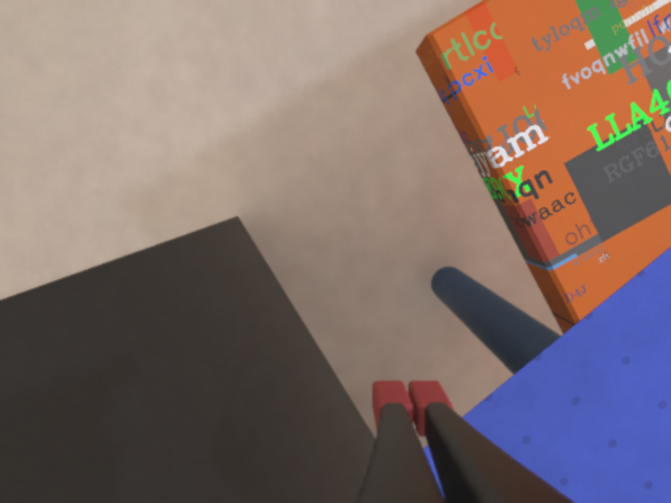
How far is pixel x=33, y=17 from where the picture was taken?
Approximately 1.051m

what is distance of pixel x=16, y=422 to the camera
Approximately 0.269m

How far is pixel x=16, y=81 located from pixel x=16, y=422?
Approximately 1.110m

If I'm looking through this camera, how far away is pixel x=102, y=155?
Approximately 1.100m

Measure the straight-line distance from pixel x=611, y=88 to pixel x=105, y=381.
Approximately 0.392m

